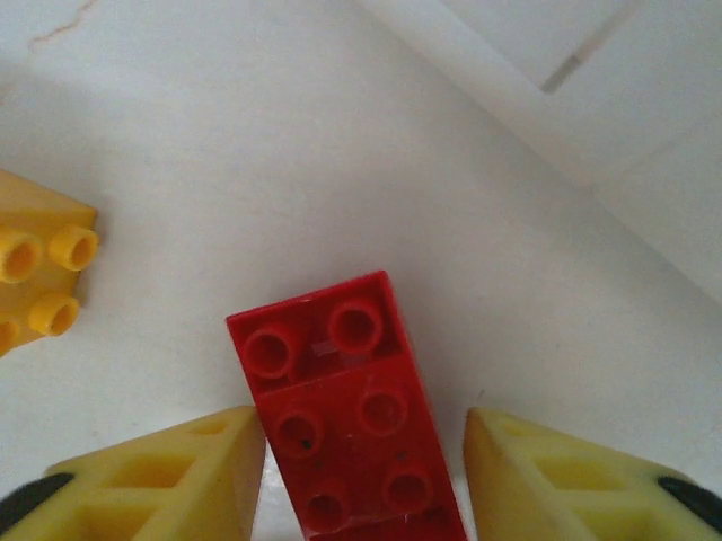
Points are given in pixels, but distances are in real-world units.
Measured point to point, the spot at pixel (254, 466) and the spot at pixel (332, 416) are 0.02 m apart.
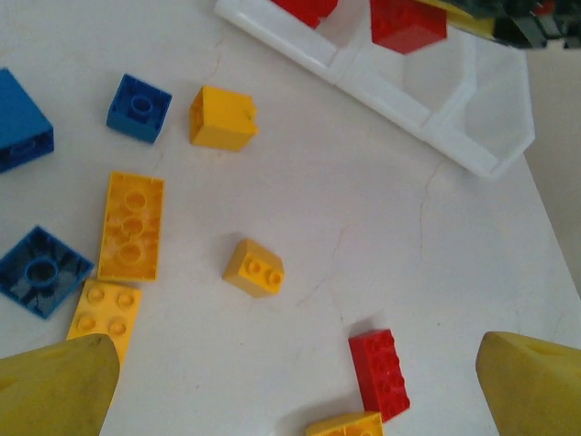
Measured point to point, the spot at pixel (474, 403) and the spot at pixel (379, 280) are 0.16 m apart.
